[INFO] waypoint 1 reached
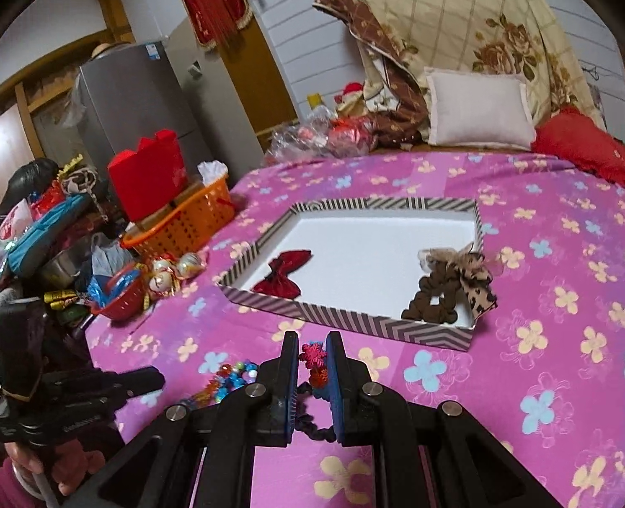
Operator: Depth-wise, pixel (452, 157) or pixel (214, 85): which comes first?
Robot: pixel (452, 157)
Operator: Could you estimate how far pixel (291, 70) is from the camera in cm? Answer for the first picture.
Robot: 109.5 cm
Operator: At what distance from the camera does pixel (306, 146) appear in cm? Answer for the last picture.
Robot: 94.0 cm
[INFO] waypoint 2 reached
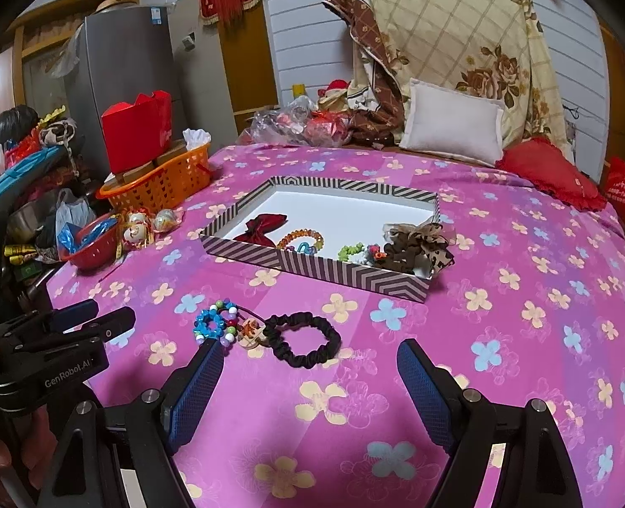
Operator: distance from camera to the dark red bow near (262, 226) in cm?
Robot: 40.0 cm
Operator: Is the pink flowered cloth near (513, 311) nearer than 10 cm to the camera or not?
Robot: no
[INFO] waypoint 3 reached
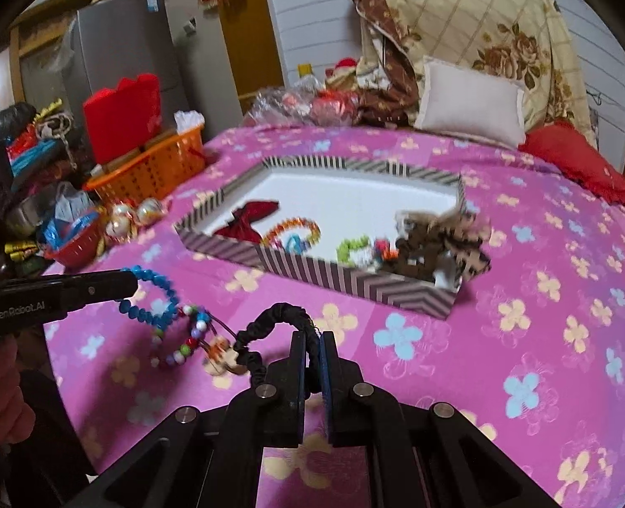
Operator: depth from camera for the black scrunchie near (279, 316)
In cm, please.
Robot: 14.5 cm
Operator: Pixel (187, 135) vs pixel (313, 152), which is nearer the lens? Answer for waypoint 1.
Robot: pixel (313, 152)
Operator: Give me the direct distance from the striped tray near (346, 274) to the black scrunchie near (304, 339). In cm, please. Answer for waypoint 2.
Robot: 8.6 cm
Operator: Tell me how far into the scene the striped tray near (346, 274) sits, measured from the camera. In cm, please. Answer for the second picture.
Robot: 28.5 cm
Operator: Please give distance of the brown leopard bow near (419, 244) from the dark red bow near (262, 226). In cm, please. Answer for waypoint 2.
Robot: 23.7 cm
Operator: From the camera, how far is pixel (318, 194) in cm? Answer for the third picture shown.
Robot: 37.4 cm
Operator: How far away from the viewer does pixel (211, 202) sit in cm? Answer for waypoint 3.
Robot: 35.3 cm
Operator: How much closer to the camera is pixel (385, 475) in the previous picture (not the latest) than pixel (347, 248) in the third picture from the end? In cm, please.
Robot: 24.7 cm
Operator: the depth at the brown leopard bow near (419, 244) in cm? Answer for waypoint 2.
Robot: 28.4 cm
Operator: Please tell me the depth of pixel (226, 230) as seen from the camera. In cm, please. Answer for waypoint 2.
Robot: 42.0 cm
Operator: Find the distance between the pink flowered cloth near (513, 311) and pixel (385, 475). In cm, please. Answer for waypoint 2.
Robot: 23.1 cm
